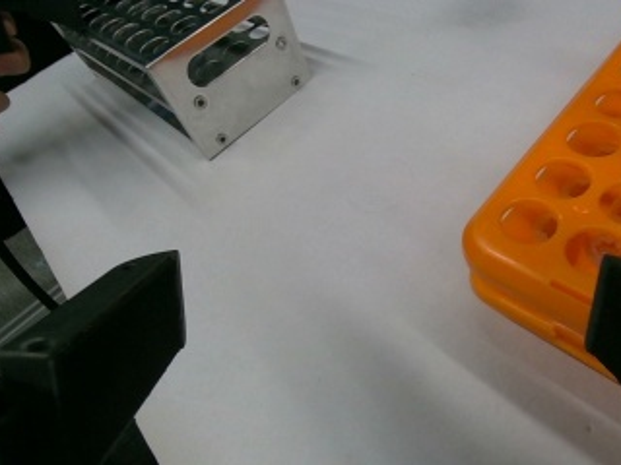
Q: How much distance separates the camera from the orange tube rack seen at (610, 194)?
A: 13.3 cm
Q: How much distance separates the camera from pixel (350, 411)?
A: 16.6 cm
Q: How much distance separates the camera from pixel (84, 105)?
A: 41.5 cm
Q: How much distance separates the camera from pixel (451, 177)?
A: 22.0 cm
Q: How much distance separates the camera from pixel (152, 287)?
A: 8.1 cm
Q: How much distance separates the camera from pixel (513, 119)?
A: 23.0 cm
